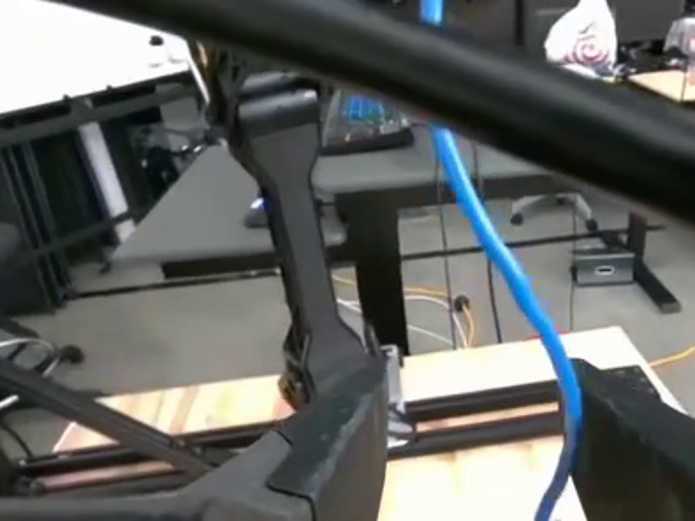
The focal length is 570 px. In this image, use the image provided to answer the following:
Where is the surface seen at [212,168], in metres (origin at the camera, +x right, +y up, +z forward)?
(-0.277, 0.192, 1.245)

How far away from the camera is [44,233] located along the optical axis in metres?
2.647

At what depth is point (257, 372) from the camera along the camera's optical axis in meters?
2.106

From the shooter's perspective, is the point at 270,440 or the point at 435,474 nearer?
the point at 270,440

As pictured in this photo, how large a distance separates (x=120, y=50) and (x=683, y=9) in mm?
2795

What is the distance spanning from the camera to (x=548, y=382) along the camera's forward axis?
0.670 m

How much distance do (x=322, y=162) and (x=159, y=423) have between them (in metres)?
0.452

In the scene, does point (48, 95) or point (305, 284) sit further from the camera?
point (48, 95)

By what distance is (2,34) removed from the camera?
238.2 centimetres

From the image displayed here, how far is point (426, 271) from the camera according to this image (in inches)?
102.82

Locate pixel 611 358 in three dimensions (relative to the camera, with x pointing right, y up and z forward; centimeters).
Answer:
(34.9, -12.9, 70.7)

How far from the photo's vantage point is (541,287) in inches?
93.31

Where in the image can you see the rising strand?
(528, 300)

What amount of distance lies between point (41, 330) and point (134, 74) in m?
1.208

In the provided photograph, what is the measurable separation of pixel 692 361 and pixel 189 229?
1713 millimetres

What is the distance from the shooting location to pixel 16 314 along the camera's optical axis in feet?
8.827

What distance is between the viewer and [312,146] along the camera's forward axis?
0.496 metres

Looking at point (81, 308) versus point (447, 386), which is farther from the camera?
point (81, 308)
